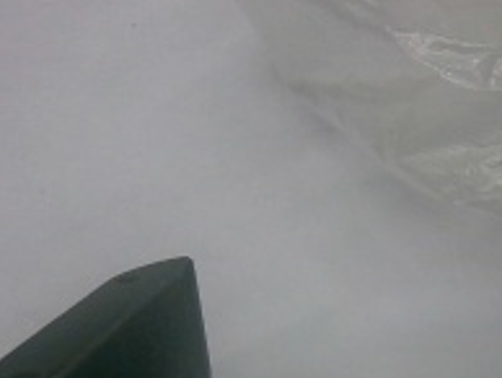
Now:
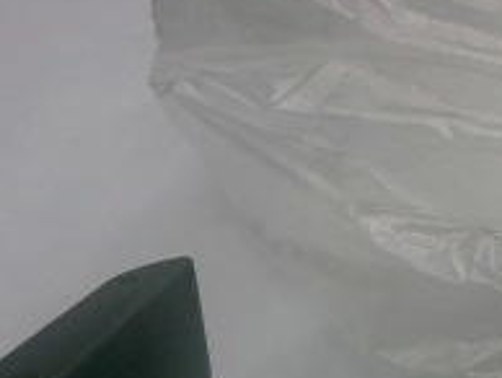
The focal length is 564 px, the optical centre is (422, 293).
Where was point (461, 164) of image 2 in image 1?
[490, 16]
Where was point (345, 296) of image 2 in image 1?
[378, 115]
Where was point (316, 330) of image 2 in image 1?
[349, 179]
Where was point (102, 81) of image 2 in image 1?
out of view
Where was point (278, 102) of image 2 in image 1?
out of view
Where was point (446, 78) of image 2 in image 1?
out of view
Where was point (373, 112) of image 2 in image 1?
out of view
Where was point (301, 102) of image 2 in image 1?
out of view
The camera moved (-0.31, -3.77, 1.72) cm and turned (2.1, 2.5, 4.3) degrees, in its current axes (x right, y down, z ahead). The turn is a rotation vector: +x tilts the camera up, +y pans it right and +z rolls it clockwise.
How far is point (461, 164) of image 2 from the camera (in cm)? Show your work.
Same point in image 1: (490, 16)
Lens distortion: small
Without the rotation = (490, 16) rotated by (-2.1, -2.5, -4.3) degrees = (444, 39)
Parallax in y = 39 - 164 = -125 px
Pixels from centre = 39 - 293 = -254 px
Depth = (focal length × move down - pixels from centre × move ahead) / parallax = (564 × (-3.77) - (-254) × 1.72) / (-125) = (-2126.28 - (-436.88)) / (-125) = -1689.4 / (-125) = 13.5 cm
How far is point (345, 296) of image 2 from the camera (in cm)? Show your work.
Same point in image 1: (378, 115)
Lens distortion: small
Without the rotation = (378, 115) rotated by (-2.1, -2.5, -4.3) degrees = (341, 141)
Parallax in y = 141 - 296 = -155 px
Pixels from centre = 141 - 293 = -152 px
Depth = (focal length × move down - pixels from centre × move ahead) / parallax = (564 × (-3.77) - (-152) × 1.72) / (-155) = (-2126.28 - (-261.44)) / (-155) = -1864.84 / (-155) = 12.0 cm
